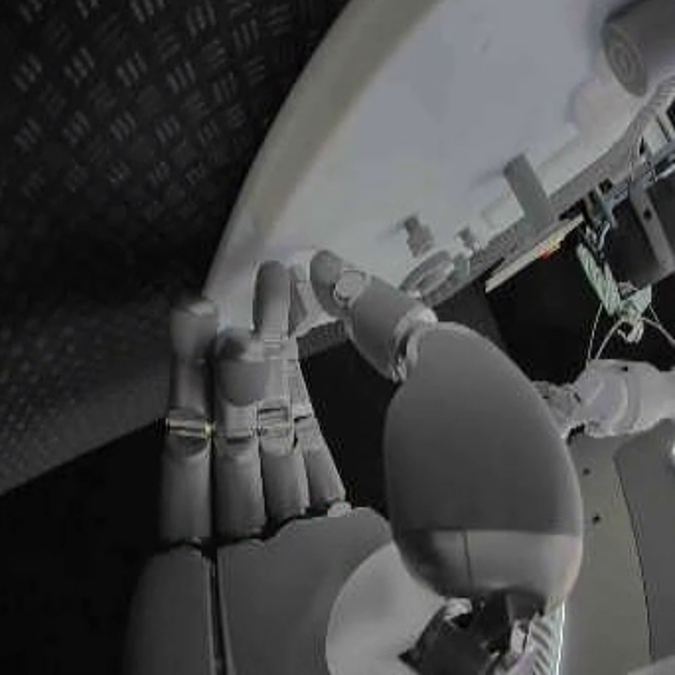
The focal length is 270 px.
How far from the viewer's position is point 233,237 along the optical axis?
8.6 centimetres

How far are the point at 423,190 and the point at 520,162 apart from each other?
0.212ft

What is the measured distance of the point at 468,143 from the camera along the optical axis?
0.08m

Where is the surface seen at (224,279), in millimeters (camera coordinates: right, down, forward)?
(-47, -20, 104)

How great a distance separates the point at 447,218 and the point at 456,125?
86 millimetres

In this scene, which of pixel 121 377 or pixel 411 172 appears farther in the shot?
pixel 121 377

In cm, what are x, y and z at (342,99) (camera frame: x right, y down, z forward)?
(0.1, -4.4, 5.3)

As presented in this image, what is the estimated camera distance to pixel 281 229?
7.7cm

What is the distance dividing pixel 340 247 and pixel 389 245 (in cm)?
4.0

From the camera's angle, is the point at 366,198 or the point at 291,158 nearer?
the point at 291,158

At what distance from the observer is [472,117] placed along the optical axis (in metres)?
0.07

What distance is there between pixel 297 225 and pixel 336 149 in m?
0.03

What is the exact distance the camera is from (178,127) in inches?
2.06

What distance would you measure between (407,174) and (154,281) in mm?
99

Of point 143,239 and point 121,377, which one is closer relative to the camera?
point 143,239

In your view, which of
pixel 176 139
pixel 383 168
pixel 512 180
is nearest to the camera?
pixel 176 139

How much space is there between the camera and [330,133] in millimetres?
57

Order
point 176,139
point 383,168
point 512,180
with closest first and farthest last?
point 176,139 < point 383,168 < point 512,180

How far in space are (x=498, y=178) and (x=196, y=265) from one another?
0.523 feet

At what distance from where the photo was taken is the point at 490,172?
0.11 metres

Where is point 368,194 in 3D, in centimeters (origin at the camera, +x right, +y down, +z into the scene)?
(1.0, -3.9, 8.5)

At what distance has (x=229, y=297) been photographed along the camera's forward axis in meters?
0.12

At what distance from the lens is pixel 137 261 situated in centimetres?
7.6
